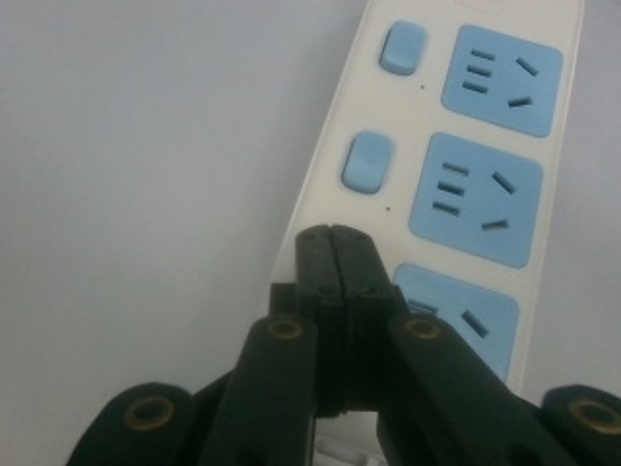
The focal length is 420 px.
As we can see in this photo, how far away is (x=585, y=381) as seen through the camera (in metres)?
0.142

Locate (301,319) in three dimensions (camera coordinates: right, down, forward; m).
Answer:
(-0.002, 0.015, 0.074)

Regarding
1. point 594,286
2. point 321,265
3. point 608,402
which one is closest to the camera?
point 608,402

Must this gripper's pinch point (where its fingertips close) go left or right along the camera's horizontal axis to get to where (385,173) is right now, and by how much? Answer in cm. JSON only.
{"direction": "right", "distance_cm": 1.8}

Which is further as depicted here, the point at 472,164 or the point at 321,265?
the point at 472,164

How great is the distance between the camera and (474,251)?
0.119 m

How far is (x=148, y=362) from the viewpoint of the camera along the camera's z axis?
0.434 ft

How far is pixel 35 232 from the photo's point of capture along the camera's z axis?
141 millimetres

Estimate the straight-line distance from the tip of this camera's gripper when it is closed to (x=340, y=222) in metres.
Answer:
0.012

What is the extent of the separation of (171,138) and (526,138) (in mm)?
120

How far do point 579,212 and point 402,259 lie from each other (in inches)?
3.38

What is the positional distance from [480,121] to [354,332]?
87 mm

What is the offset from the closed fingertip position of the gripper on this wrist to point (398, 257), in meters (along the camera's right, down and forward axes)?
(0.020, 0.000, 0.005)

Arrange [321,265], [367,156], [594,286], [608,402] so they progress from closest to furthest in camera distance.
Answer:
[608,402] → [321,265] → [367,156] → [594,286]

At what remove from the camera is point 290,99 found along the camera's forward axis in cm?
16.3

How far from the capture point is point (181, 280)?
5.52 inches

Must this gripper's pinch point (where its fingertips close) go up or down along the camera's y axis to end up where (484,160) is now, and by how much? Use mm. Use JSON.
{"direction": "up", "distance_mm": 28}

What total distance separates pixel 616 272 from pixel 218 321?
0.461 ft

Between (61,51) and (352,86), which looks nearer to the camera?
(352,86)

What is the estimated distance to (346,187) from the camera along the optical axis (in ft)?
0.401

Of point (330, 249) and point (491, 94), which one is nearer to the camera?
point (330, 249)

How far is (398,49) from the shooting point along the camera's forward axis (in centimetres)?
13.5

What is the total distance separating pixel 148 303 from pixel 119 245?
0.023m

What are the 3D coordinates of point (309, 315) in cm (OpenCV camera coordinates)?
(0.0, 1.5, 7.7)

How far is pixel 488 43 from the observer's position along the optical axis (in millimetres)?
140

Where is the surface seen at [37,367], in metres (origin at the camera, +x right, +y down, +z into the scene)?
(-0.086, 0.043, 0.129)

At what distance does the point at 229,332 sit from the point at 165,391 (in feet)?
0.255
